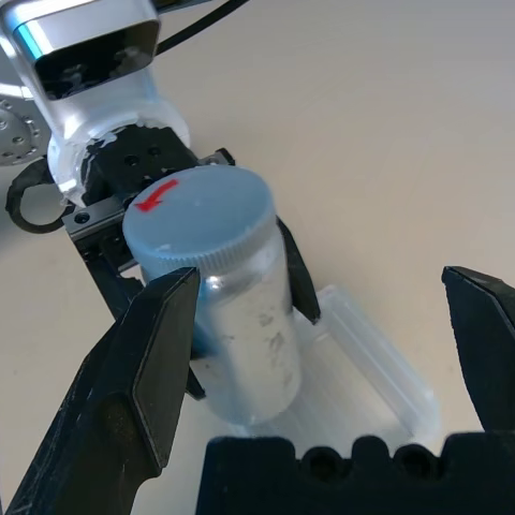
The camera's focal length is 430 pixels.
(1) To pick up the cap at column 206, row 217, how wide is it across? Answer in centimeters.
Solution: 5.0 centimeters
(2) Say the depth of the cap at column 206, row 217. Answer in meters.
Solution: 0.142 meters
